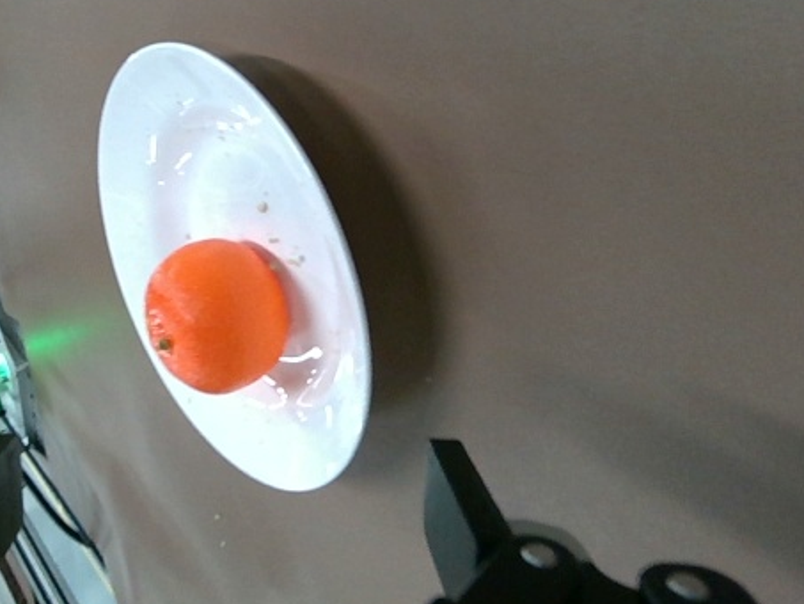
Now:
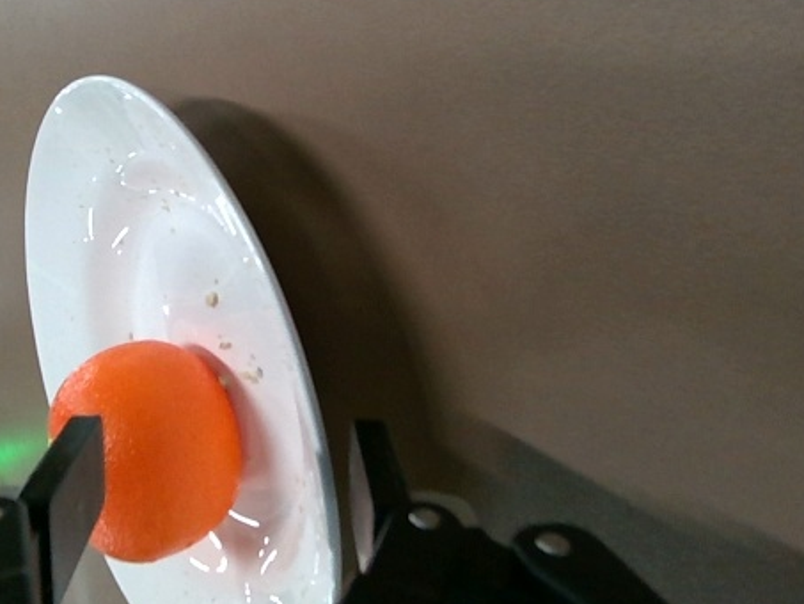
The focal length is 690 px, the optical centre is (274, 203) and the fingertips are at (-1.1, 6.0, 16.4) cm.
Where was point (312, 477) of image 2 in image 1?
[351, 329]
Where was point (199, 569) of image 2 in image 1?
[254, 402]
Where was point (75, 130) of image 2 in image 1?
[147, 81]
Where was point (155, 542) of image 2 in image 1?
[232, 377]
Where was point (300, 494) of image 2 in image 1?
[335, 342]
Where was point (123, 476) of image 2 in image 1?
[208, 334]
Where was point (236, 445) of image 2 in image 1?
[284, 311]
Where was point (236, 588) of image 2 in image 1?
[287, 409]
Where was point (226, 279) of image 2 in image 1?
[275, 191]
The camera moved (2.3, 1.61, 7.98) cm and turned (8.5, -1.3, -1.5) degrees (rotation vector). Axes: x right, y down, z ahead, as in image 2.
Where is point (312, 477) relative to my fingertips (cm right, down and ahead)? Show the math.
Same point in image 1: (351, 329)
Lens distortion: small
With the camera's turn undone = (351, 329) rotated by (-8.5, 1.3, 1.5) degrees = (365, 441)
Parallax in x = 365 - 312 = 53 px
Pixels from centre = 365 - 274 = 91 px
Depth = (focal length · move right - pixels from centre · move ahead) / parallax = (690 · 2.3 - 91 · 7.98) / 53 = (1587 - 726.18) / 53 = 860.82 / 53 = 16.2 cm
Right of the camera = (x - centre x) · depth / focal length = (312 - 274) · 16.2 / 690 = 0.9 cm
Down from the camera = (y - centre y) · depth / focal length = (477 - 203) · 16.2 / 690 = 6.4 cm
Offset = (right, down, depth) - fingertips = (0.9, 6.4, 16.2) - (-1.1, 6.0, 16.4) = (2.0, 0.4, -0.2) cm
Between the fingers? yes
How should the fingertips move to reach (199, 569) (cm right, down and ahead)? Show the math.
Same point in image 1: (254, 402)
Lens distortion: small
With the camera's turn undone = (254, 402) rotated by (-8.5, 1.3, 1.5) degrees = (262, 518)
Parallax in x = 262 - 199 = 63 px
Pixels from centre = 262 - 274 = -12 px
Depth = (focal length · move right - pixels from centre · move ahead) / parallax = (690 · 2.3 - (-12) · 7.98) / 63 = (1587 - (-95.76)) / 63 = 1682.76 / 63 = 26.7 cm
Right of the camera = (x - centre x) · depth / focal length = (199 - 274) · 26.7 / 690 = -2.9 cm
Down from the camera = (y - centre y) · depth / focal length = (569 - 203) · 26.7 / 690 = 14.2 cm
Offset = (right, down, depth) - fingertips = (-2.9, 14.2, 26.7) - (-1.1, 6.0, 16.4) = (-1.8, 8.2, 10.3) cm
Between the fingers? no
